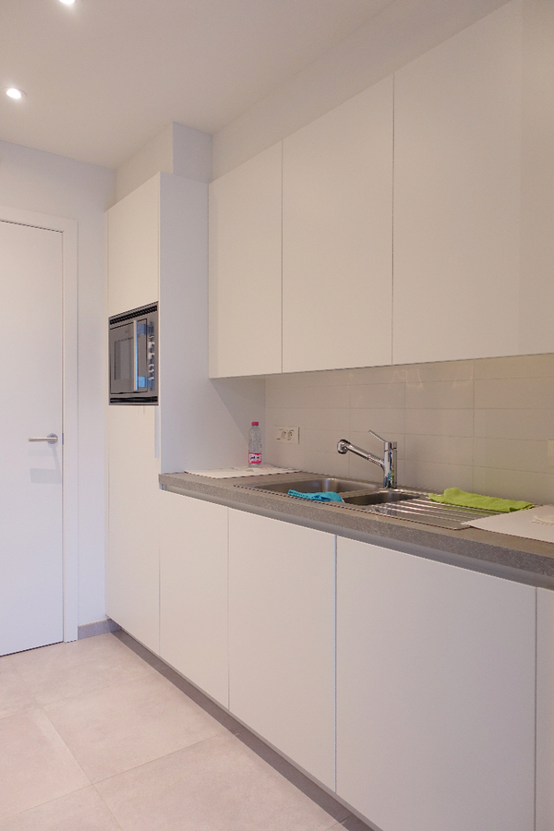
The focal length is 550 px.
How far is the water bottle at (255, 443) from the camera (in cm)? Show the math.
Endpoints: (255, 421), (255, 464)
Actual span ≈ 21.8 cm
Span in pixels = 464 - 421 = 43 px
Depth = focal length * actual span / span in pixels = 550 * 21.8 / 43 = 278.8 cm
